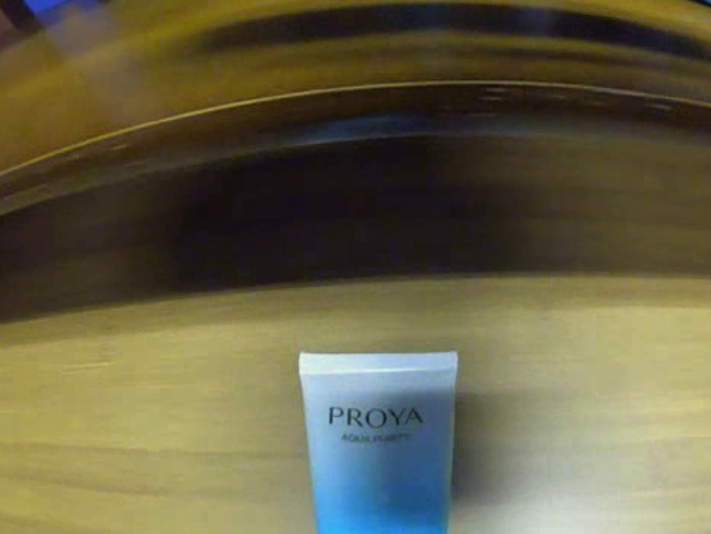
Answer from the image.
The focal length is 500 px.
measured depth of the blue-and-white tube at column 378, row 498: 9.4 cm
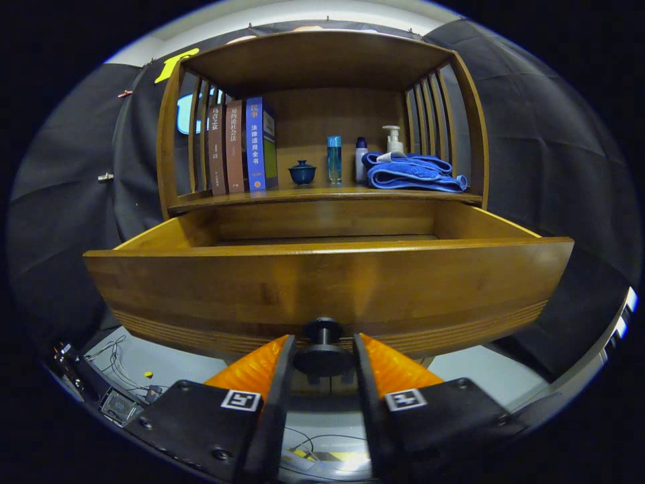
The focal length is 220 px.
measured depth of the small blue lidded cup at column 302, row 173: 51.2 cm
